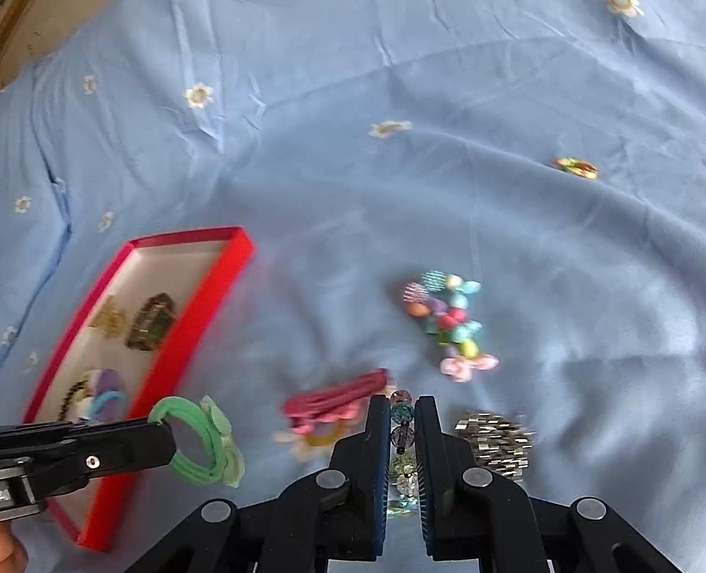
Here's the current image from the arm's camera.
Input: Estimate the camera's range to point <138, 211>. Answer in a sentence.
Output: Its depth is about 56.9 centimeters.
Input: Do you think point <591, 411> or point <474, 466> is closer to the camera? Answer in a sentence.
Output: That would be point <474, 466>.
Input: Depth check: which is nearer the camera, point <426, 228> or point <692, 247>? Answer in a sentence.
Output: That would be point <692, 247>.
